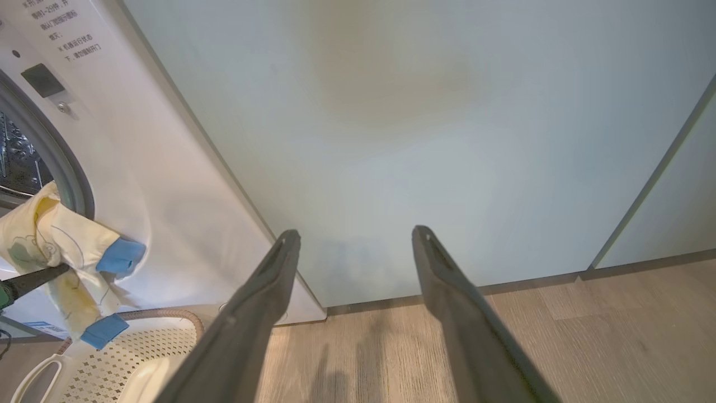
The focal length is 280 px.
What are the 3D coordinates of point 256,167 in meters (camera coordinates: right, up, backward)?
(-0.092, 0.032, -0.241)

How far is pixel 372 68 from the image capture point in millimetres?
187

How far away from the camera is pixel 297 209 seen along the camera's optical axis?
282mm

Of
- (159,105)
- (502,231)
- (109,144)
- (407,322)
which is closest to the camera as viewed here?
(159,105)

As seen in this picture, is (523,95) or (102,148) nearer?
(523,95)

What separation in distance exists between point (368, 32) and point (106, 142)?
0.248 m

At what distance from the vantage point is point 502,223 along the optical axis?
31.8 centimetres

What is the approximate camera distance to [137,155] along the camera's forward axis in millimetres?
226

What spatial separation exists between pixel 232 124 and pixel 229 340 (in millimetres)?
189

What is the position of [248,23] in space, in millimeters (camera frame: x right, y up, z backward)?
(-69, 112, -164)

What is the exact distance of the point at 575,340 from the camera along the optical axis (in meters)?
0.419

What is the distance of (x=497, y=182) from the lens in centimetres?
27.2

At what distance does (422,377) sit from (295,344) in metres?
0.230

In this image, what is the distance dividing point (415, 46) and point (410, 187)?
128 mm

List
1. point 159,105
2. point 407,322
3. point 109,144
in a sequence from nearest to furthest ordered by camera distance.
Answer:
point 159,105 < point 109,144 < point 407,322

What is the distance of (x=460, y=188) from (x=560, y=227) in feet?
0.535

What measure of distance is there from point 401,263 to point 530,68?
10.20 inches

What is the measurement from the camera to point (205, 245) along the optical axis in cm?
31.8

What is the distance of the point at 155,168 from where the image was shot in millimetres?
237

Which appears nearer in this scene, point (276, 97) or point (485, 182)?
point (276, 97)

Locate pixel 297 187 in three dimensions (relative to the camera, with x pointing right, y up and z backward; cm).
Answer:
(-5.9, 1.5, -26.1)

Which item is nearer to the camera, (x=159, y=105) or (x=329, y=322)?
(x=159, y=105)

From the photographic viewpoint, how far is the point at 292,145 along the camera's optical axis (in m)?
0.228
